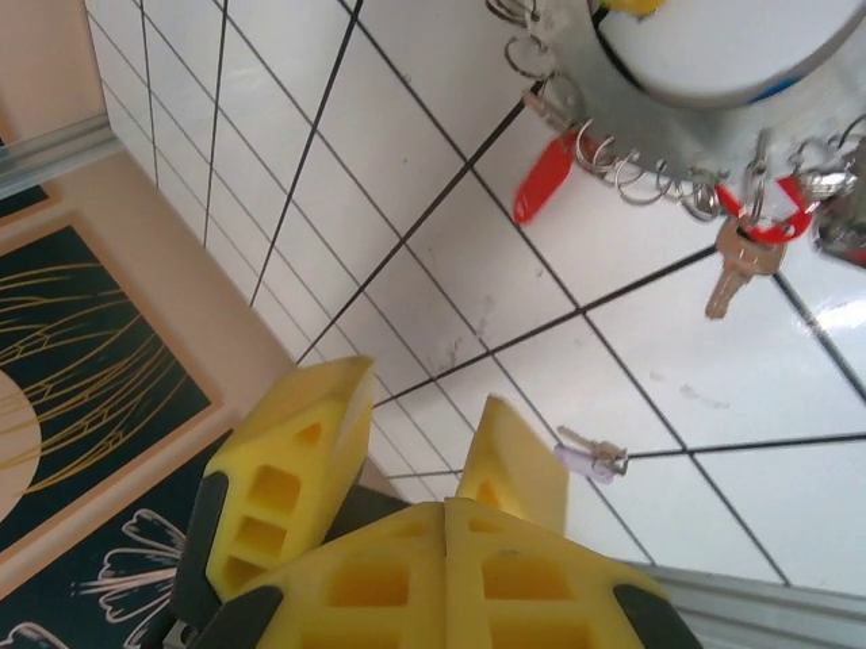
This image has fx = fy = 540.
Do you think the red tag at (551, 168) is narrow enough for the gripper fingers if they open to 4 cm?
yes
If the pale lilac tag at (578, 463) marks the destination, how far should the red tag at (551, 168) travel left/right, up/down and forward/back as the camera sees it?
right by 4.7 cm, down by 17.1 cm, forward by 12.7 cm
